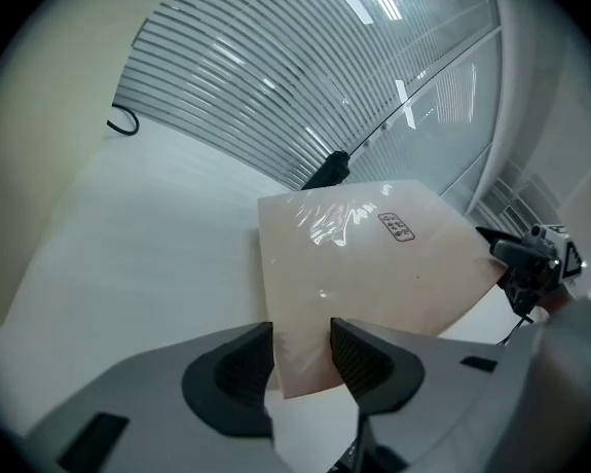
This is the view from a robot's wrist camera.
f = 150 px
Query: How far is pixel (x=191, y=120) from where the picture was taken?
Result: 30.0 cm
Query: How far off is pixel (x=297, y=131) from whoever took this picture?
Result: 42.2 cm
Query: Is pixel (x=162, y=304) farther from the camera than pixel (x=169, y=198), or is it the other way around?
Result: Pixel (x=169, y=198)
Query: Depth estimate for pixel (x=179, y=214), please.
Result: 17.8 cm
Query: Depth to pixel (x=204, y=252), please.
Result: 17.1 cm
Query: In this picture, how far from the camera is pixel (x=165, y=204)?
Result: 17.1 cm
